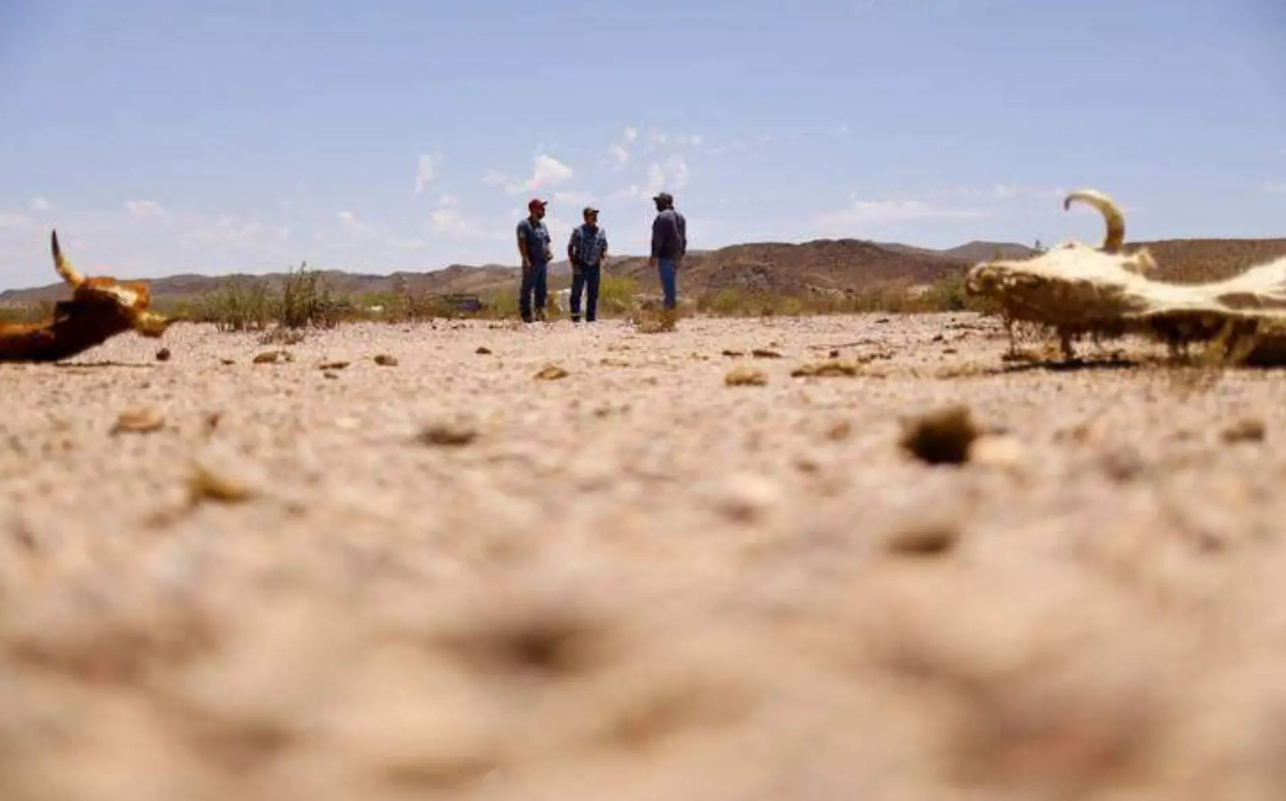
**Question:** Depth estimate for the cow skull with horn at x=1069, y=278, please. Use a full sentence.
**Answer:** The distance between the lens and the cow skull with horn at x=1069, y=278 is 3.57 metres.

